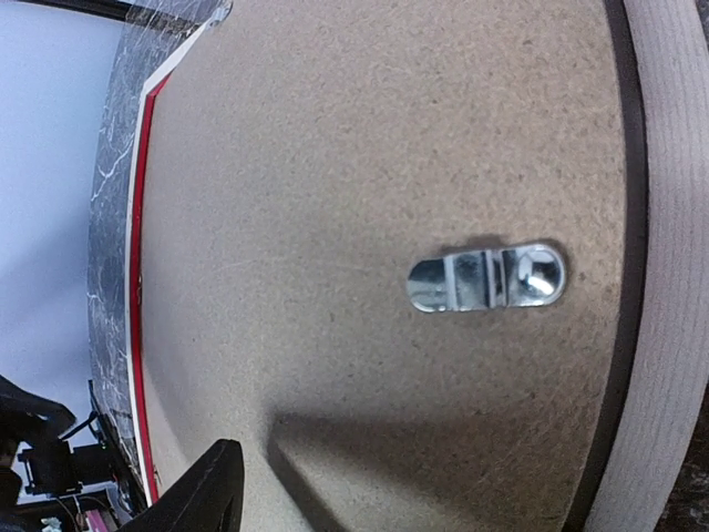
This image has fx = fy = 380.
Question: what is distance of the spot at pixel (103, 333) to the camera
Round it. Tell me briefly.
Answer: Along the camera's viewing axis, the spot at pixel (103, 333) is 46 centimetres out.

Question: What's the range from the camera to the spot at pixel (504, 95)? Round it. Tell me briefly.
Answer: Measured from the camera, the spot at pixel (504, 95) is 6 centimetres away.

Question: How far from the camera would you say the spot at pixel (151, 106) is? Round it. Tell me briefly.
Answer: From the viewpoint of this photo, the spot at pixel (151, 106) is 26 centimetres away.

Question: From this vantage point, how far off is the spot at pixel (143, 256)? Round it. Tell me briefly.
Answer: The spot at pixel (143, 256) sits 26 centimetres from the camera.

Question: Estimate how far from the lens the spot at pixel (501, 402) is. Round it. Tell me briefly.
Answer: Seen from the camera, the spot at pixel (501, 402) lies at a depth of 6 centimetres.

